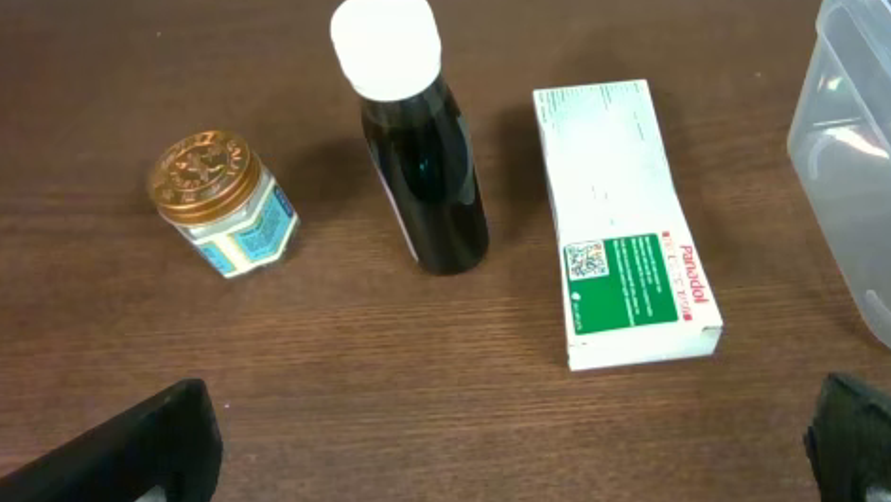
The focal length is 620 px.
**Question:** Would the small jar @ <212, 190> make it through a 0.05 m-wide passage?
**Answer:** yes

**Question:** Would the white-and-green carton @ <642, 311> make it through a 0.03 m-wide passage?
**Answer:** no

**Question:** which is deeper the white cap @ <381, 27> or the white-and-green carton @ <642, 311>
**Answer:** white-and-green carton

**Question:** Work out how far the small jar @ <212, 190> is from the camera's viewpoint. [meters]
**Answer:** 0.224

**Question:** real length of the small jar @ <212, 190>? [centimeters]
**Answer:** 5.8

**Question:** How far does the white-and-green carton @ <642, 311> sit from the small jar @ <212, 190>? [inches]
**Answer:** 6.3

